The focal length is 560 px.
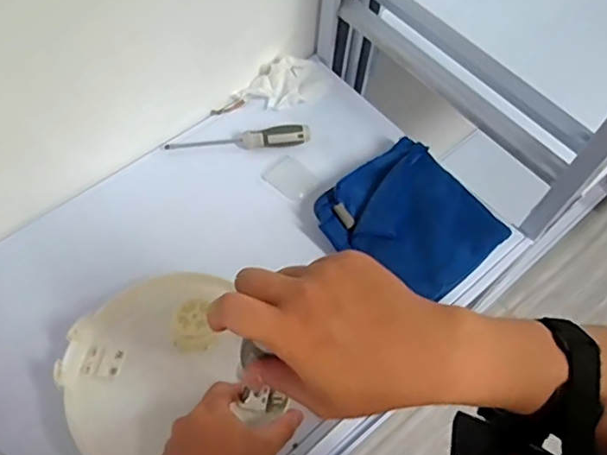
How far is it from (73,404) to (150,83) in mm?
431

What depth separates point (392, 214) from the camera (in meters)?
0.67

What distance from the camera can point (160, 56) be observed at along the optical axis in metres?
0.74

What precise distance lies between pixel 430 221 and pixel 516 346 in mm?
358

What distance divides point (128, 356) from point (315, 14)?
50.2 centimetres

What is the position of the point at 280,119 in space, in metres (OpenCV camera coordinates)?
(-0.032, -0.147, 0.758)

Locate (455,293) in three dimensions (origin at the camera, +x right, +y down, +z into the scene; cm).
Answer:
(19.7, 8.6, 73.5)

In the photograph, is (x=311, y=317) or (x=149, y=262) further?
(x=149, y=262)

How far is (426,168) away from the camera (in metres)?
0.70

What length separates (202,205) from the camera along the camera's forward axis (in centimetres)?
73.6

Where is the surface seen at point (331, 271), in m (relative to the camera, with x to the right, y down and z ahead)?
(0.017, 0.027, 0.342)

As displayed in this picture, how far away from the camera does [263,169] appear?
724 mm

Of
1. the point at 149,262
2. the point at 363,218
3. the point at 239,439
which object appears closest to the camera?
the point at 239,439

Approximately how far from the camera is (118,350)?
559 millimetres

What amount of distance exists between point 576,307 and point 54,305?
1812 mm

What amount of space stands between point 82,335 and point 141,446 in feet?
0.41

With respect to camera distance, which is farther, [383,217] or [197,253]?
[197,253]

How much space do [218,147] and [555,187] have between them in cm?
41.1

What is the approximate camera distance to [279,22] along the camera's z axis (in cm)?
74.8

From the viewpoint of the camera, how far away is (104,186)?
71.7cm

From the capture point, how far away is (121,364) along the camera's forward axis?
55.2cm

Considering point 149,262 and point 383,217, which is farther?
point 149,262

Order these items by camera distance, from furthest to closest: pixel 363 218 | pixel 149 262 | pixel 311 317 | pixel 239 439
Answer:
pixel 149 262 → pixel 363 218 → pixel 239 439 → pixel 311 317
